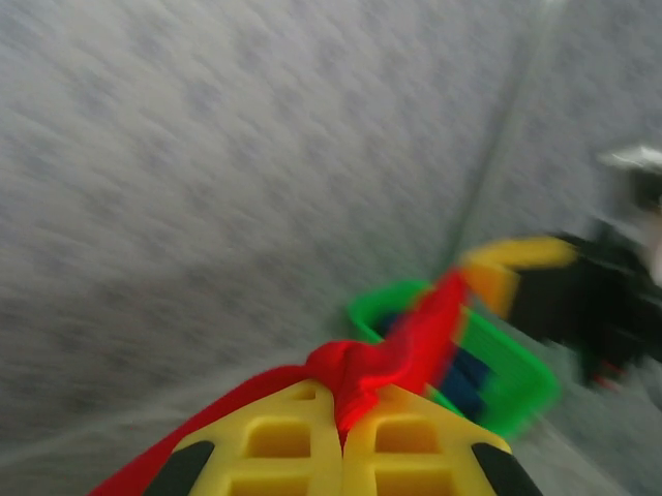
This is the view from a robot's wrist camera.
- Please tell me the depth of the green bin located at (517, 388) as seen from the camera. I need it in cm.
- about 80.9 centimeters
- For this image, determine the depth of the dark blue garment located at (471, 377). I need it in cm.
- about 81.4 centimeters
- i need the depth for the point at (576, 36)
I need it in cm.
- about 70.2 centimeters
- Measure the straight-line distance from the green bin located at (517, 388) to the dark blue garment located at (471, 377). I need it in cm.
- about 9.5 centimeters
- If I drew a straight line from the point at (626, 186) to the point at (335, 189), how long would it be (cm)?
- about 50.7 centimeters
